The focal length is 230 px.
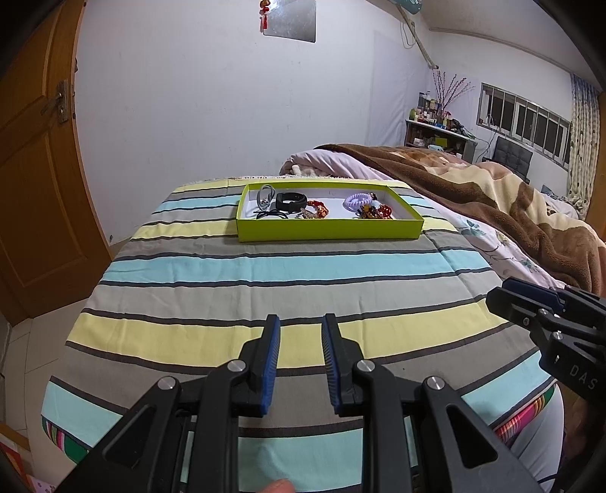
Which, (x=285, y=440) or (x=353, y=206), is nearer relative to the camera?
(x=285, y=440)

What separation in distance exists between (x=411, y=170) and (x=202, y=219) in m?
0.695

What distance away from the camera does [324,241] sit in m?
0.318

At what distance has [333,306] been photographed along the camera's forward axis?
229 mm

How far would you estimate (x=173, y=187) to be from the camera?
1.139 meters

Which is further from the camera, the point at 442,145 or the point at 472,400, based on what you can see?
the point at 442,145

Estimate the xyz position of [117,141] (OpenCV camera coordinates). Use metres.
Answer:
(-0.921, -0.605, 0.794)

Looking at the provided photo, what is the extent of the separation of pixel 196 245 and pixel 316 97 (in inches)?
59.87

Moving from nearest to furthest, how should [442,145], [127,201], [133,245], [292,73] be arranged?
[133,245] < [127,201] < [292,73] < [442,145]

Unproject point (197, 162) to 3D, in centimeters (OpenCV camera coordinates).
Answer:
(-57.6, -55.6, 115.0)

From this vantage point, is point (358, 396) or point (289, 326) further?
point (289, 326)

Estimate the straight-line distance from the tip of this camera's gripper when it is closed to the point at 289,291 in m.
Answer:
0.113

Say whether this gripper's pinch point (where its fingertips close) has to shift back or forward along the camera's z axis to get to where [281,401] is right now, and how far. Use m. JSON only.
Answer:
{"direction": "forward", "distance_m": 0.019}

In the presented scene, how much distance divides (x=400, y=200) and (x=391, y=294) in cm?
22.2

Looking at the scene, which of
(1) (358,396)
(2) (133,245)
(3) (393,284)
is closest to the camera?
(1) (358,396)

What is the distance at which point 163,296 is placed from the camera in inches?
8.84

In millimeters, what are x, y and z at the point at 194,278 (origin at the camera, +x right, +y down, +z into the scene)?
(-121, 20, 250)

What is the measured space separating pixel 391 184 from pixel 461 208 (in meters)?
0.310

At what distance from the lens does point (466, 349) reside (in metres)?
0.179

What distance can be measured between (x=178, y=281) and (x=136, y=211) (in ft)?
3.849

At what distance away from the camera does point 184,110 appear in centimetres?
93.2

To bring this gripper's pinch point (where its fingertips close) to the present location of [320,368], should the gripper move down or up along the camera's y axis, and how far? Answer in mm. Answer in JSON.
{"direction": "down", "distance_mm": 52}

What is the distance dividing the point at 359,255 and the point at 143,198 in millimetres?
1262

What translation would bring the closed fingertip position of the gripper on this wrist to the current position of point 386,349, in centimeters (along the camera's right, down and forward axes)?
(7.8, 4.4, 5.7)

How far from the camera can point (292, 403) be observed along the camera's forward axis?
0.488 ft

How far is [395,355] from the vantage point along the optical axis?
0.182m

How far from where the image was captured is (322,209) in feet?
1.223
